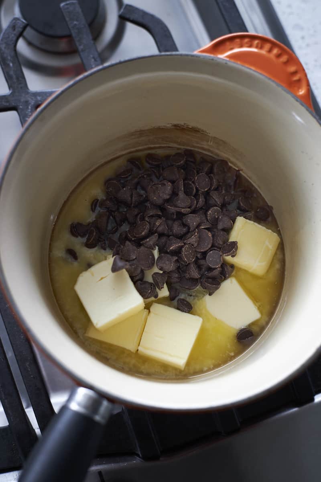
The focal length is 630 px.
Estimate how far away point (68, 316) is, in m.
0.423
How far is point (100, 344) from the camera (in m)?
0.419
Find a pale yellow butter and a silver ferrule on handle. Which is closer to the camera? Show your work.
Pale yellow butter: pixel (107, 295), depth ≈ 40.7 cm
Silver ferrule on handle: pixel (89, 404), depth ≈ 31.7 cm
Compare the depths: 31.7 < 40.7
Closer: silver ferrule on handle
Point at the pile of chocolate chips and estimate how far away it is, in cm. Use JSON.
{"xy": [171, 221], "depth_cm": 43.9}
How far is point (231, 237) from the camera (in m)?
0.437
